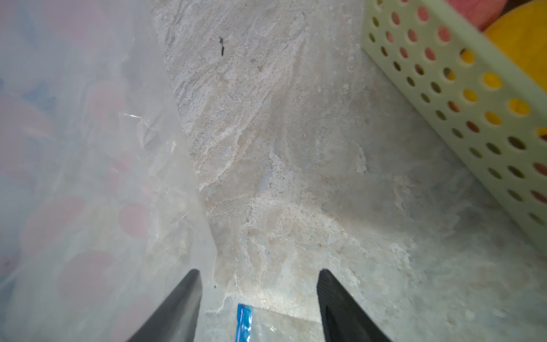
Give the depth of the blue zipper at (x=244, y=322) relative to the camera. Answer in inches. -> About 7.5 in.
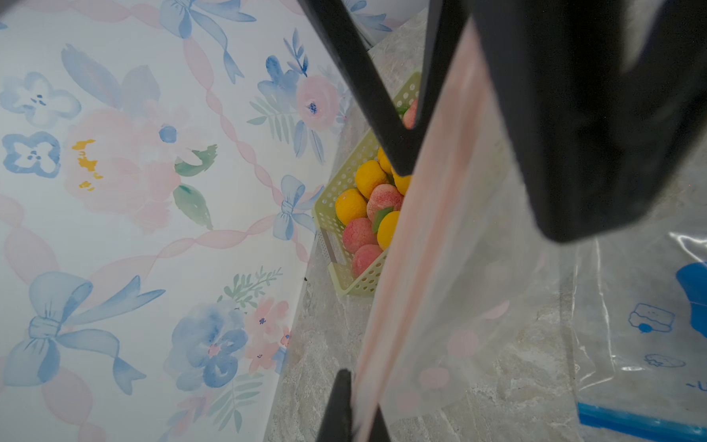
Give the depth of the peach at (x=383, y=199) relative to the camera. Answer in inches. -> About 16.2 in.
